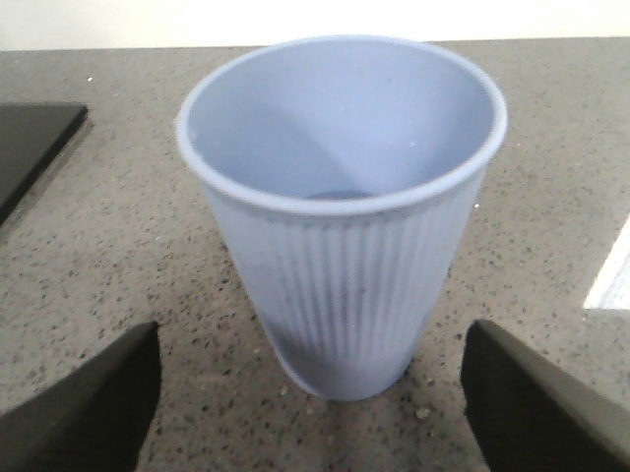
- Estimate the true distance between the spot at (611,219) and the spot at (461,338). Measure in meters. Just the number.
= 0.11
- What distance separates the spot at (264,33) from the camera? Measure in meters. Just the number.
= 0.41
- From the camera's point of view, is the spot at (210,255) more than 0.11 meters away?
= Yes
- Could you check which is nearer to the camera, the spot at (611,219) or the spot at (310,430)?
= spot at (310,430)
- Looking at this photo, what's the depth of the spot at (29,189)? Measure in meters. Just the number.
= 0.29
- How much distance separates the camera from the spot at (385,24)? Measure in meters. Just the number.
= 0.39
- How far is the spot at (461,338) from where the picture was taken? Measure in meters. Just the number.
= 0.20
